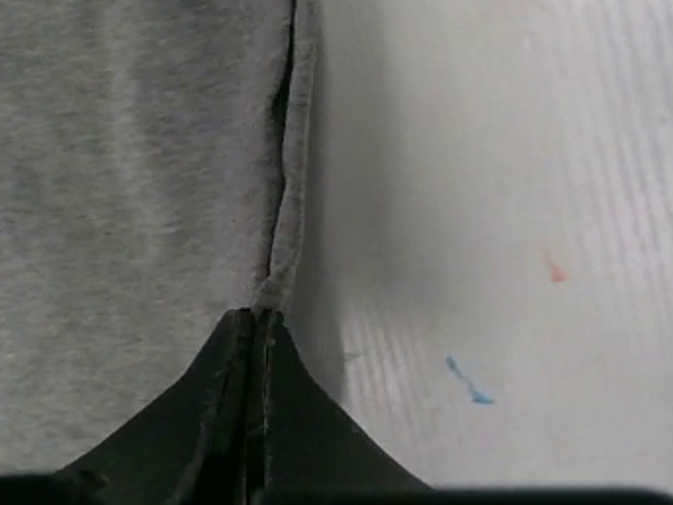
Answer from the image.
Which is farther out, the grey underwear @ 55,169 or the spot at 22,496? That would be the grey underwear @ 55,169.
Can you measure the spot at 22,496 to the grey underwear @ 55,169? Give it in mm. Around 189 mm.
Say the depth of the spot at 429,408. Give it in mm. I'd say 207 mm.
